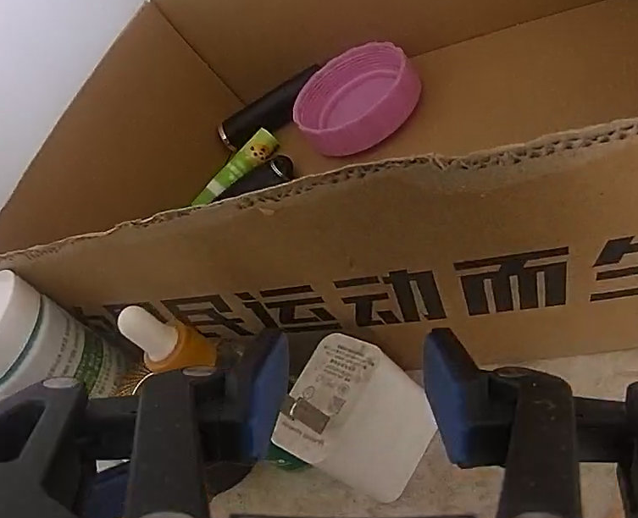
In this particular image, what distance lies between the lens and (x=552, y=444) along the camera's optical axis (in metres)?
0.076

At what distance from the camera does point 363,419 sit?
0.645 feet

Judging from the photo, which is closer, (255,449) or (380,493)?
(255,449)

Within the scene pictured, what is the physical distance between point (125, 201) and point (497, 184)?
0.265 metres

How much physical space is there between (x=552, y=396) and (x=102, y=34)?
1.207 meters

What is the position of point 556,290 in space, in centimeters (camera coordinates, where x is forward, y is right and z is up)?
(17.3, 6.8, -1.0)

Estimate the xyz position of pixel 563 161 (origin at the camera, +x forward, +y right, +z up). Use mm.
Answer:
(127, 52, 20)

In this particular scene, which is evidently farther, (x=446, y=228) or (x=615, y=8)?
(x=615, y=8)

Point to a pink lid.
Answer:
(357, 99)

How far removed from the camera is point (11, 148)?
3.118ft

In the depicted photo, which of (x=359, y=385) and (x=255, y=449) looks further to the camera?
(x=359, y=385)

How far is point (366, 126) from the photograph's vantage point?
1.087 ft

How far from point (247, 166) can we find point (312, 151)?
4.4 centimetres

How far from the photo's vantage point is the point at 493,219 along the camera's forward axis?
0.151m

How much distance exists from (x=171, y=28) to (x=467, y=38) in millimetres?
196

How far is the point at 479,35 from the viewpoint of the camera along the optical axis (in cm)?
34.9

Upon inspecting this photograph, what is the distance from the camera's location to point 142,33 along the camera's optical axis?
1.248 feet

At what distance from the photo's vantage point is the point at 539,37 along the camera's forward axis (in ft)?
1.045
